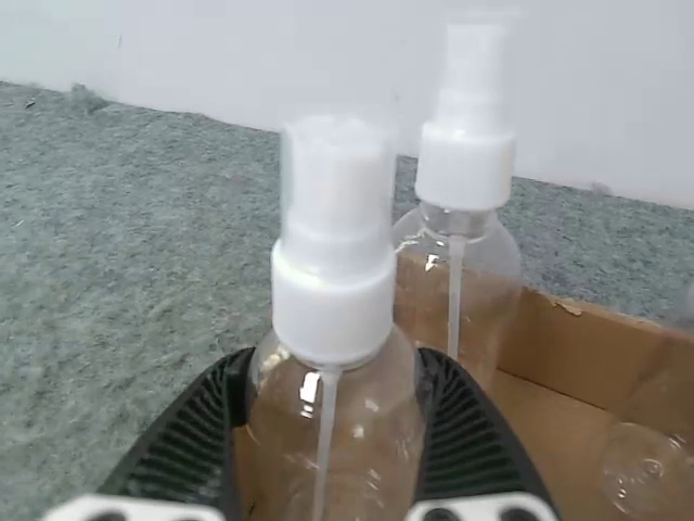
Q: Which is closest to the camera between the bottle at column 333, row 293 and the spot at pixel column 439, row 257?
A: the bottle at column 333, row 293
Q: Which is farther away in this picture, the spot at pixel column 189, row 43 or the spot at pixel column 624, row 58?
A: the spot at pixel column 189, row 43
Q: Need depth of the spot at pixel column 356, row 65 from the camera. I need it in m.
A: 0.367 m
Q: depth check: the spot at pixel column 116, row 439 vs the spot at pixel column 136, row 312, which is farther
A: the spot at pixel column 136, row 312
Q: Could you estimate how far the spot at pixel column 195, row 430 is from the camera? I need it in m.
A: 0.092 m
